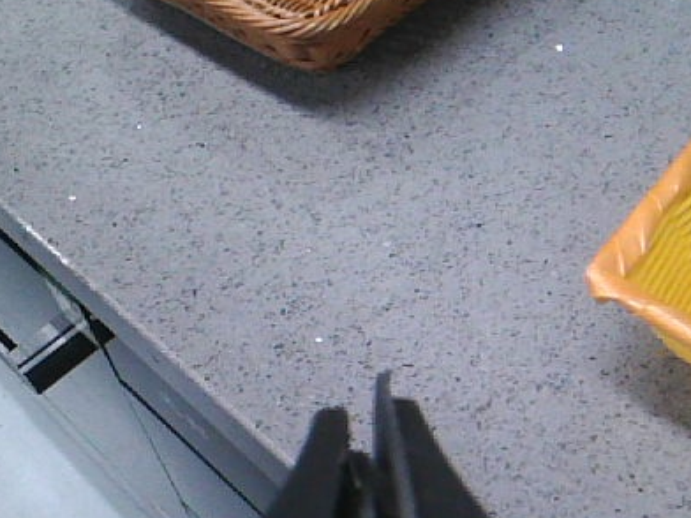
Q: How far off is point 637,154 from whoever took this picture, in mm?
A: 446 millimetres
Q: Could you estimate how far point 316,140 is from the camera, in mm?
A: 470 millimetres
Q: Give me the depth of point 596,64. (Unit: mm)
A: 492 millimetres
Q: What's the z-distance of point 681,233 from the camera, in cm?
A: 33.9 centimetres
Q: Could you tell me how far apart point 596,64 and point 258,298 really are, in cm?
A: 24.1 centimetres
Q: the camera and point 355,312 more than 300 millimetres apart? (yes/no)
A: yes
